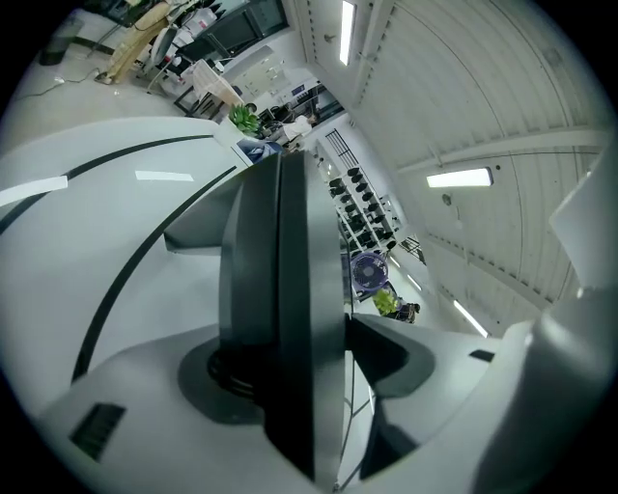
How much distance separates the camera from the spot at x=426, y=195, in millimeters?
2672 mm
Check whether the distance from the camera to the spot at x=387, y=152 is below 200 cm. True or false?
False
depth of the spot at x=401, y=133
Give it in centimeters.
218.3 cm
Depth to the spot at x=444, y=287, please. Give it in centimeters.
367.2 cm
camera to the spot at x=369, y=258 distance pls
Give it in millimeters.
564 mm
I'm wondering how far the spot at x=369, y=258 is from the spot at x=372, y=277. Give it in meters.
0.078 m
